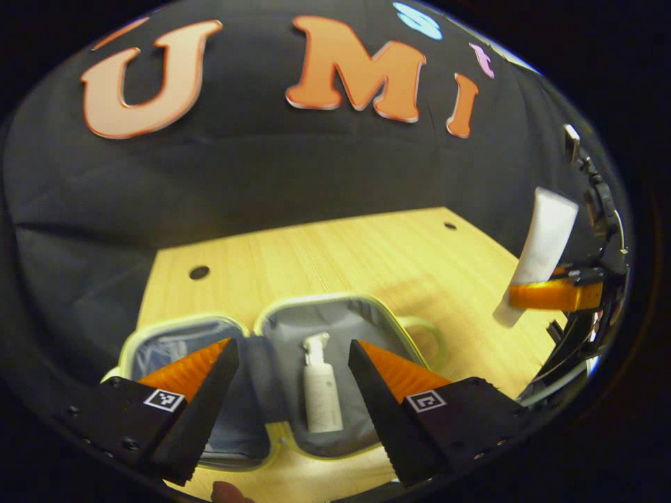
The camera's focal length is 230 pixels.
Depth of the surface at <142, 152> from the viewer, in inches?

11.8 inches

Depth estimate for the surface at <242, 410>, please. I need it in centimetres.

22.7 centimetres

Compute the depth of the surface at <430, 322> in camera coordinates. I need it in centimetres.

43.1 centimetres

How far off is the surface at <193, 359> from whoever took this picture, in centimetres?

10.1 centimetres

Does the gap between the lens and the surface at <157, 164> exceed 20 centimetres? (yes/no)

yes

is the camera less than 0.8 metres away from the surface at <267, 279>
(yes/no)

yes

